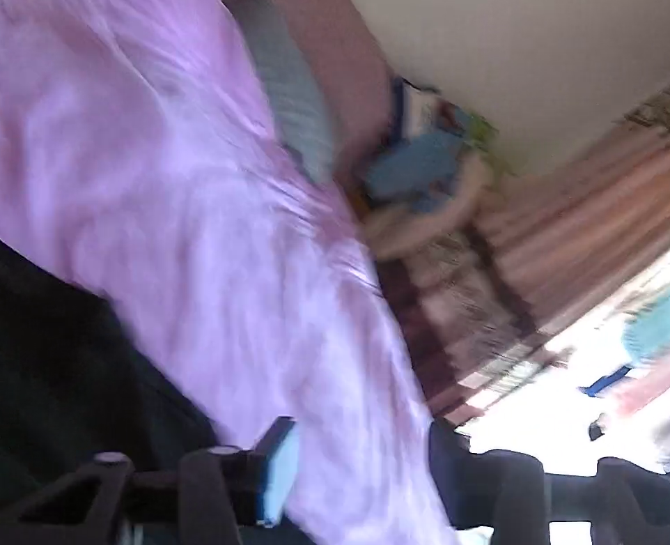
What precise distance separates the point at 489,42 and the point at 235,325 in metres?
2.02

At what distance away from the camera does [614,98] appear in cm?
233.7

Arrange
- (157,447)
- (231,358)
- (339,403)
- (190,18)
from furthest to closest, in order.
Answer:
(190,18)
(339,403)
(231,358)
(157,447)

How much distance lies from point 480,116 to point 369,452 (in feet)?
6.57

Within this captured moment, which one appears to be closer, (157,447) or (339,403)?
(157,447)

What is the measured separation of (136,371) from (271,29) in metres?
1.40

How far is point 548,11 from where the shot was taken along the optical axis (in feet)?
6.63

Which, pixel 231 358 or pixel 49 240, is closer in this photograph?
pixel 49 240

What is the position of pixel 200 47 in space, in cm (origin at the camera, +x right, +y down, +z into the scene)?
(-34.2, -56.5, 119.2)

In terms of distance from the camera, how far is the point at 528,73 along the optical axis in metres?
2.23

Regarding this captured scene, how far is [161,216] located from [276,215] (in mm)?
528

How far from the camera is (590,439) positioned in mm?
2391

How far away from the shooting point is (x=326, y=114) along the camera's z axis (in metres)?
1.65

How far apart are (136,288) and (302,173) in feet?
3.67

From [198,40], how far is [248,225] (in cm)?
60.7

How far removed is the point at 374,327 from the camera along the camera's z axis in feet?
3.86

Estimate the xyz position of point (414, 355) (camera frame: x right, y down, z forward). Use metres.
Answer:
(0.288, 0.301, 1.857)

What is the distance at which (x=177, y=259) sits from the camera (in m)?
0.57

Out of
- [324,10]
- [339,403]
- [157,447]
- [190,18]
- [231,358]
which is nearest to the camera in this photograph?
[157,447]

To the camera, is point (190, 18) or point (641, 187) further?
point (641, 187)

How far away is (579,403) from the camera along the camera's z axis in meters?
2.45

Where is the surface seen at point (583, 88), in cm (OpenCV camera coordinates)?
(123.8, -95.0, 229.7)

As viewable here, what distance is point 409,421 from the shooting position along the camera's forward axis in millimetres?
996
